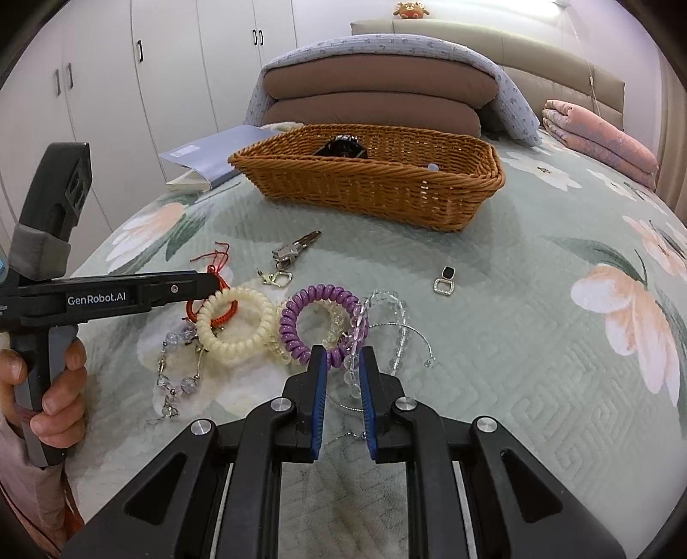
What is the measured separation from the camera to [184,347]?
156mm

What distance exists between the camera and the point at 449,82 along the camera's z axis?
1.495 ft

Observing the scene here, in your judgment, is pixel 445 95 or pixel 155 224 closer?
pixel 155 224

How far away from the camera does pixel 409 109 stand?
523 millimetres

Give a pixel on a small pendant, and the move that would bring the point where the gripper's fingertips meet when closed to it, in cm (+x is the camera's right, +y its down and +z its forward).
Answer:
[447,282], offset (7.5, -4.0, 5.2)

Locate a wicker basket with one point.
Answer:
[378,189]

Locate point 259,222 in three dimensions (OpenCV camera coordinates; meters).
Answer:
(-0.088, -0.068, 0.265)

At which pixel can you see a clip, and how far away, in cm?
[294,250], 20.7 cm

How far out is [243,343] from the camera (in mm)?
140

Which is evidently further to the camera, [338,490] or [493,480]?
[338,490]

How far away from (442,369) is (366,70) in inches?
26.93

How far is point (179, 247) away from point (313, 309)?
0.190 m

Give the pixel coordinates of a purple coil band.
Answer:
(320, 320)

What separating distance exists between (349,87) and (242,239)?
22.01 inches

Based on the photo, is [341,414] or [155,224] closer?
[341,414]

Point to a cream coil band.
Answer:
(234, 323)

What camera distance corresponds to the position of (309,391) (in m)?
0.082

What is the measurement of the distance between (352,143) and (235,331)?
23.0 cm

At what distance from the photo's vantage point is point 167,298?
0.135 metres

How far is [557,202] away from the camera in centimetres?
27.9

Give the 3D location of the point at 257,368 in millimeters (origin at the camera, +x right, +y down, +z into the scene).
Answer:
(-49, 48, 144)

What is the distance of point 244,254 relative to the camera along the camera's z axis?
8.94 inches
